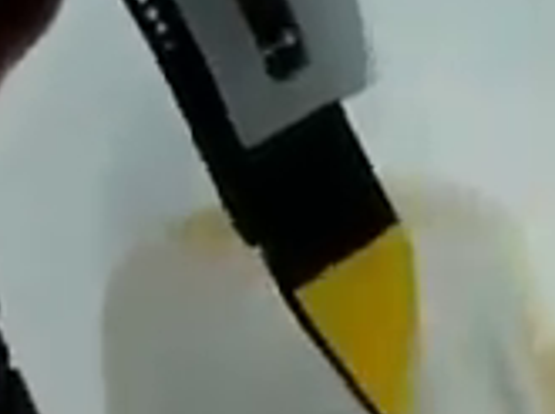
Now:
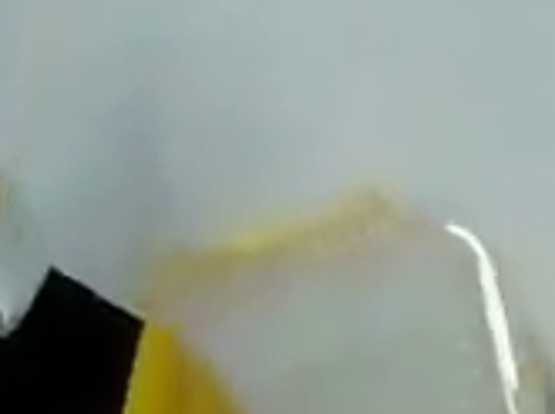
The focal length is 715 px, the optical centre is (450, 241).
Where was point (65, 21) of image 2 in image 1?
hidden
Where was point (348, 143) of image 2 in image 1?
hidden
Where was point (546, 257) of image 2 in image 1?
[506, 270]
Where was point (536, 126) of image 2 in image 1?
[496, 161]
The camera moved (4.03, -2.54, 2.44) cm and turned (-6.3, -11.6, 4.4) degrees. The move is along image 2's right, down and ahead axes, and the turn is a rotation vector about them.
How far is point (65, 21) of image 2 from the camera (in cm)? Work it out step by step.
Match in image 1: hidden, so can't triangulate
Estimated depth ≈ 34.1 cm
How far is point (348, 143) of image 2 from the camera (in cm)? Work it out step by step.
Match in image 1: hidden, so can't triangulate
Estimated depth ≈ 25.5 cm
